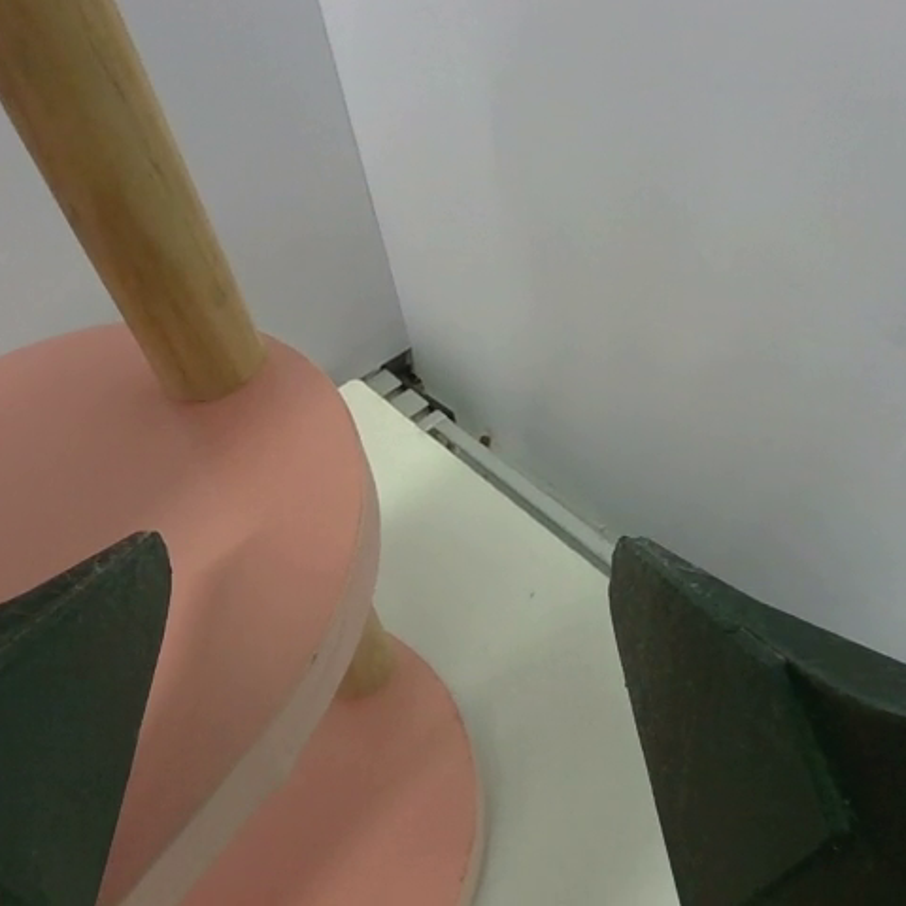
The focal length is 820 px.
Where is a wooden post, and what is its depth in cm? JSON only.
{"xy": [53, 46], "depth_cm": 14.8}
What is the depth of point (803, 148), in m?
0.24
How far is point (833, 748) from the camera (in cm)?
7.4
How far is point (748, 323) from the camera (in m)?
0.29
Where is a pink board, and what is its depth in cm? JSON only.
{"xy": [42, 461], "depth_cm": 20.5}
